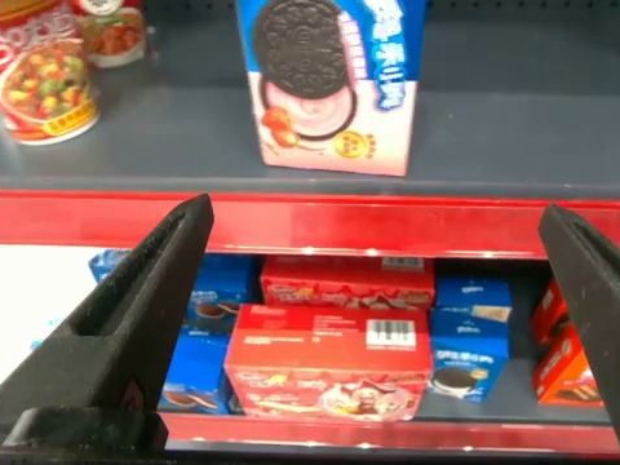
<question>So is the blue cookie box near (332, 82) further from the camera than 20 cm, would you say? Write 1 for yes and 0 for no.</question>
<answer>1</answer>
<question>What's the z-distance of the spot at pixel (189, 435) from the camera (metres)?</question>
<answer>0.617</answer>
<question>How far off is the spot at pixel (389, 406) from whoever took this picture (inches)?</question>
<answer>20.9</answer>
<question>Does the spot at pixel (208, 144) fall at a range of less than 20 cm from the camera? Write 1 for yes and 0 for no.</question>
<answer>0</answer>
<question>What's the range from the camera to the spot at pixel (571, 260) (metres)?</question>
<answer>0.103</answer>
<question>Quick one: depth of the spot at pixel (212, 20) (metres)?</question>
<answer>0.479</answer>
